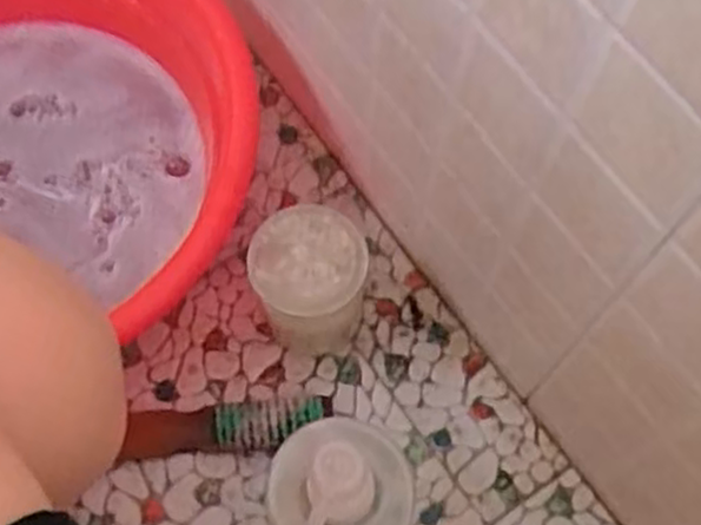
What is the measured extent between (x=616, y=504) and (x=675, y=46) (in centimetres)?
42.2

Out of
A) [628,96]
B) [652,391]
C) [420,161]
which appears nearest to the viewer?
[628,96]

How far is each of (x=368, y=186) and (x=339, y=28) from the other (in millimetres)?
167

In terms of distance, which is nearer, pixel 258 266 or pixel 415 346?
pixel 258 266

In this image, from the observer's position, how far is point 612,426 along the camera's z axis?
622 mm

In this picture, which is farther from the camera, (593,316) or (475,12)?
(593,316)

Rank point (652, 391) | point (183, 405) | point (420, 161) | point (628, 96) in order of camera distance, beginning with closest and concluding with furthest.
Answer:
point (628, 96) < point (652, 391) < point (420, 161) < point (183, 405)

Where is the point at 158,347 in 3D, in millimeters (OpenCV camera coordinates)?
(-161, 71, 758)

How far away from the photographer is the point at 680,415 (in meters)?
0.522

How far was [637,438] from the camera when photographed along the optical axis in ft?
1.947

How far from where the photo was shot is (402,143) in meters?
0.668

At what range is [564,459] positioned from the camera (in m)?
0.718

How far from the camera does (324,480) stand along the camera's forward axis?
436 mm

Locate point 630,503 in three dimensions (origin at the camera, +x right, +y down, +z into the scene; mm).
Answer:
(203, 175, 669)

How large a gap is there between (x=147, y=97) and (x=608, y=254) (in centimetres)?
46.9

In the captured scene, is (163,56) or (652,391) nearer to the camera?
(652,391)

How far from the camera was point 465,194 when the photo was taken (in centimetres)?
61.7

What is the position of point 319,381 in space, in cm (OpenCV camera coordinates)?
(-2.5, 9.8, 74.6)

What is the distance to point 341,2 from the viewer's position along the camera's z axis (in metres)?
0.624

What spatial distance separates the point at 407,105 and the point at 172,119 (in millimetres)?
261

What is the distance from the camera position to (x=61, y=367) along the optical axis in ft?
1.113

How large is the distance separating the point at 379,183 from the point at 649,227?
0.341m

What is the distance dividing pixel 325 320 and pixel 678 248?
31.0 cm
